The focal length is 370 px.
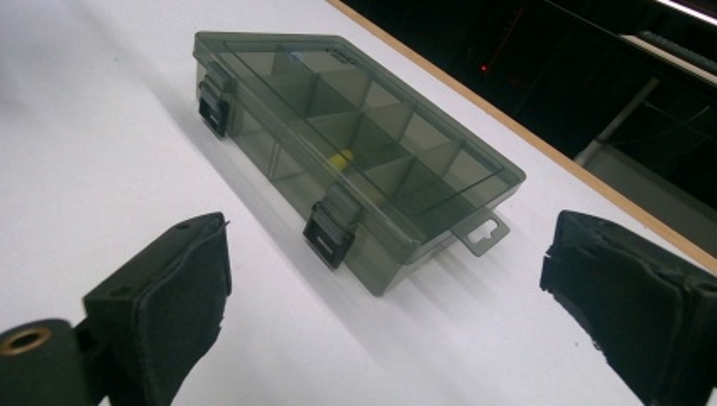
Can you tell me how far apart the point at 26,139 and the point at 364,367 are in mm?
204

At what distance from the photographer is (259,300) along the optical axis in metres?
0.167

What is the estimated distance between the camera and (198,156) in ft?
0.727

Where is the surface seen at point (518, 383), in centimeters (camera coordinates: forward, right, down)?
(18.2, 8.0, 9.0)

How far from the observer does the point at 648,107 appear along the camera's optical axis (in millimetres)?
1371

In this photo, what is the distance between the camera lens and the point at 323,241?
192 mm

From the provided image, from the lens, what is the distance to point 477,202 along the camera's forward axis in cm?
20.1

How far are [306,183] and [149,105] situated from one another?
0.130m

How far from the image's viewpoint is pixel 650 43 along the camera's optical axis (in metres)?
1.138

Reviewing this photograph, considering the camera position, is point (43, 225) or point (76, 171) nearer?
point (43, 225)

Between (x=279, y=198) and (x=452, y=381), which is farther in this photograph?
(x=279, y=198)

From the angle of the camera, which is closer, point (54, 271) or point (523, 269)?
point (54, 271)

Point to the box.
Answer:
(355,153)

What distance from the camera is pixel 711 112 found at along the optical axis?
4.460 feet

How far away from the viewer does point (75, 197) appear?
6.80 inches

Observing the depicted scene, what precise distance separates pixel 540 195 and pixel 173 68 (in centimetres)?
33.0

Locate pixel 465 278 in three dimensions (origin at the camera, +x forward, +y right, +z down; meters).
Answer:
(0.223, 0.066, 0.046)

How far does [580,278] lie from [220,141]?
0.217m
